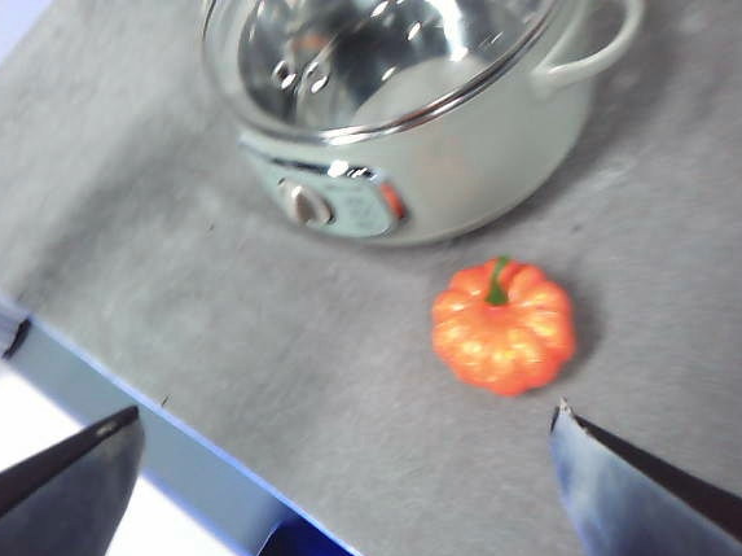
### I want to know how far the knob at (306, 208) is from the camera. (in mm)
370 millimeters

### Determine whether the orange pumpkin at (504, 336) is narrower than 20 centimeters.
yes

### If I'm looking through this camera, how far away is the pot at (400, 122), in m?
0.303 meters

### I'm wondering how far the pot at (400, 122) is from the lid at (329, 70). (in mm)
211 millimeters

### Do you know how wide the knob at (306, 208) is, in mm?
37 millimeters

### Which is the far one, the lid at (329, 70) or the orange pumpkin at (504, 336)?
the lid

